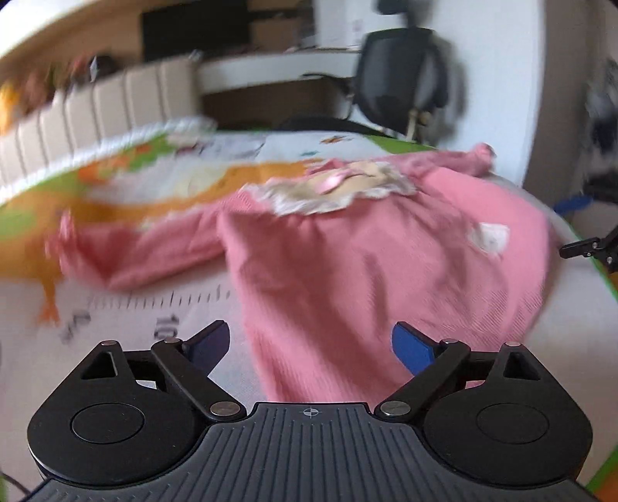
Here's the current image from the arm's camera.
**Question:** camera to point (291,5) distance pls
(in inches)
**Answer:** Roughly 57.7 in.

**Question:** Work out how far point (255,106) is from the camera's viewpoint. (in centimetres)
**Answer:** I'd estimate 181.8 cm.

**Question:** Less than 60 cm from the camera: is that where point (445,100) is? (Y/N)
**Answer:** N

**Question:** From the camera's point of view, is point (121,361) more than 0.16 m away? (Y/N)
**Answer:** N

